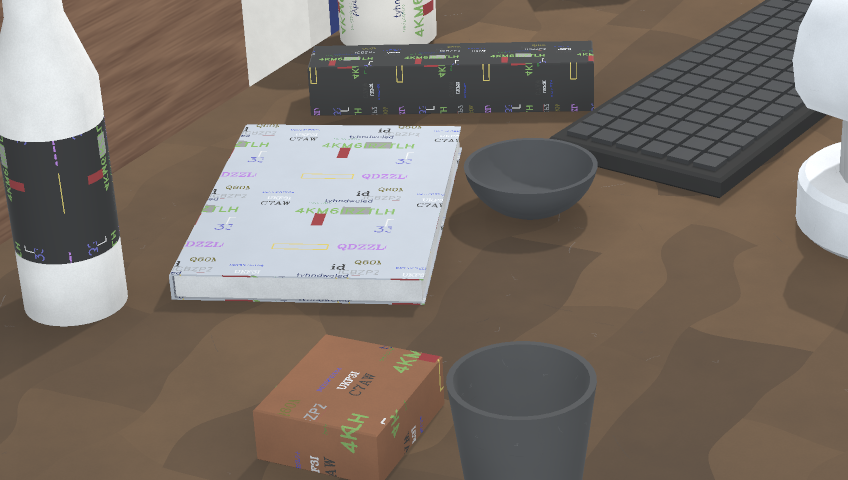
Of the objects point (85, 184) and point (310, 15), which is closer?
point (85, 184)

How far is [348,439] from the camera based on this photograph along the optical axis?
0.864 metres

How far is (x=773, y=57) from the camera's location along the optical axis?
1.307 meters

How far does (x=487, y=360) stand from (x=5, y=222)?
3.024 ft

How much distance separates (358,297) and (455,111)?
277 millimetres

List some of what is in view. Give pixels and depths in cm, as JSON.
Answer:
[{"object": "bowl", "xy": [530, 175], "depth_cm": 115.8}, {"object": "book", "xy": [323, 216], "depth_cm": 109.9}]

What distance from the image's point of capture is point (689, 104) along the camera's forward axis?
4.035 ft

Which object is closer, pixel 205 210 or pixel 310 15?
pixel 205 210

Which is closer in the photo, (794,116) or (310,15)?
(794,116)

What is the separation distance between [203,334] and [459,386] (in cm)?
24.3

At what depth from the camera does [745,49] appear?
131.7 cm

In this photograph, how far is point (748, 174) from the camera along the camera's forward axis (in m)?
1.159

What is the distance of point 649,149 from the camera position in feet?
3.827

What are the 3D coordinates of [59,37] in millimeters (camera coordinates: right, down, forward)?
(-196, -109, 964)

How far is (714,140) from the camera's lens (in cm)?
117.7

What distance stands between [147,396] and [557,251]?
0.272 metres

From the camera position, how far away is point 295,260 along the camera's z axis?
104.8 cm

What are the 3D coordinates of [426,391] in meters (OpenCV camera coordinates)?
(0.001, 0.077, 0.907)
